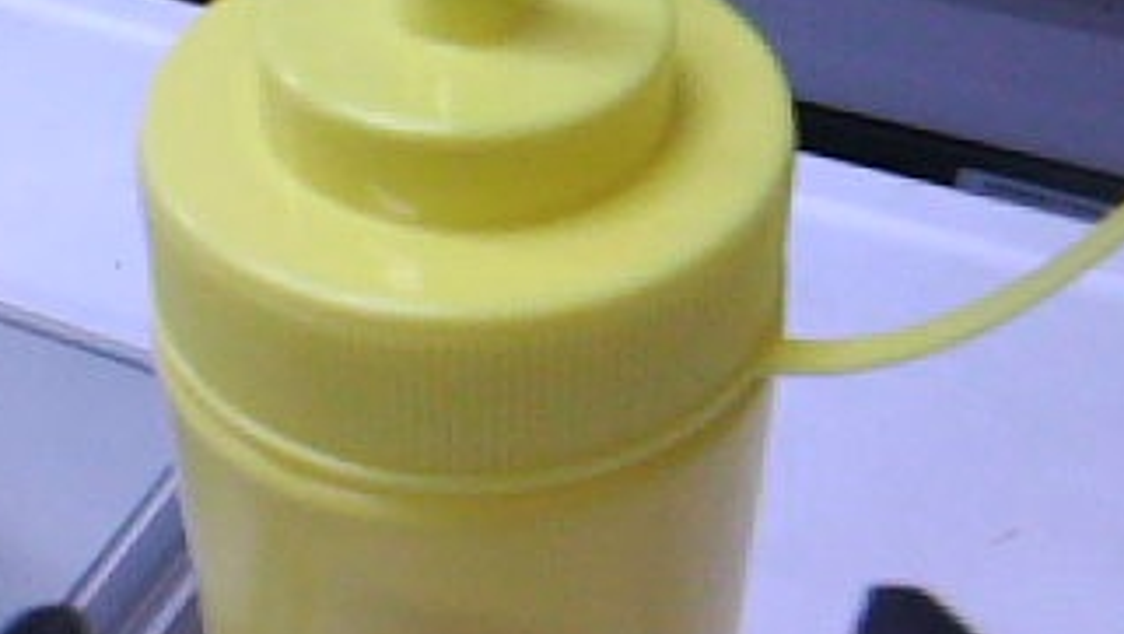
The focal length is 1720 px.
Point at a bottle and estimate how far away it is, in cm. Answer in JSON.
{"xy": [463, 513], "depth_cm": 15.7}
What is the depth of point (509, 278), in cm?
14.4
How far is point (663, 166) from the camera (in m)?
0.151
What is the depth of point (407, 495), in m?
0.155
